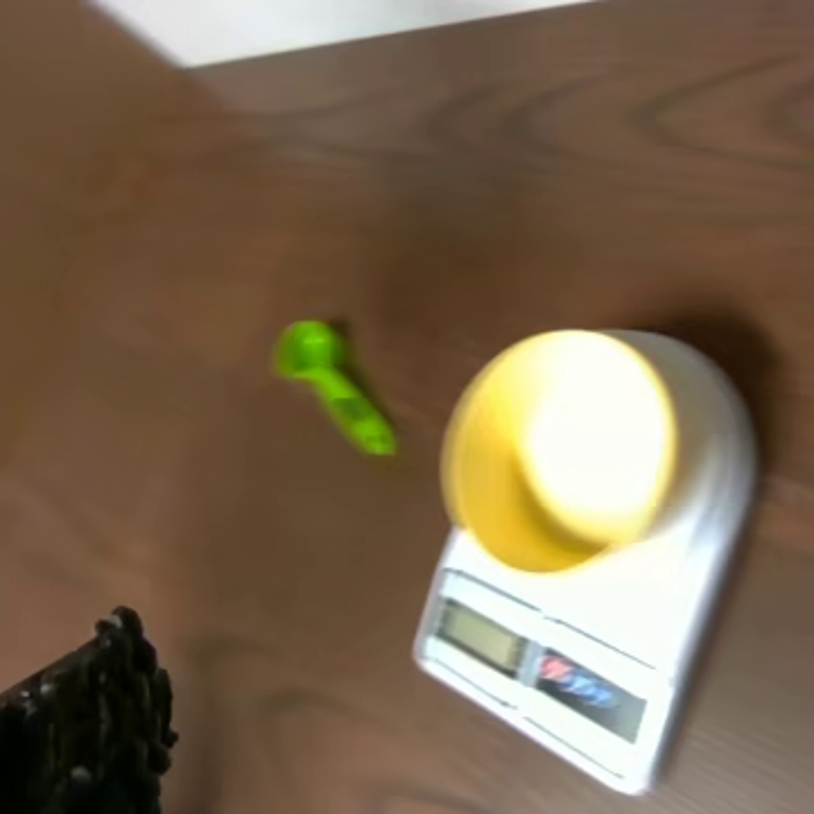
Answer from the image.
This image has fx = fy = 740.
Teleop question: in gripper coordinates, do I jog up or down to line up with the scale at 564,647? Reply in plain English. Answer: In the gripper's own frame, pointing straight at the scale at 564,647 requires the gripper to move down.
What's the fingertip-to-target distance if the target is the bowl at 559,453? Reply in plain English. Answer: The Euclidean distance from the gripper fingertips to the bowl at 559,453 is 0.297 m.
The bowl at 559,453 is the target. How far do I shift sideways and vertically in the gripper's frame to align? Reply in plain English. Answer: To line the gripper up with the bowl at 559,453 in its own frame, it should move 0.028 m to the right and 0.115 m down.
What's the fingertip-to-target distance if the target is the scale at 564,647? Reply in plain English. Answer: The Euclidean distance from the gripper fingertips to the scale at 564,647 is 0.302 m.
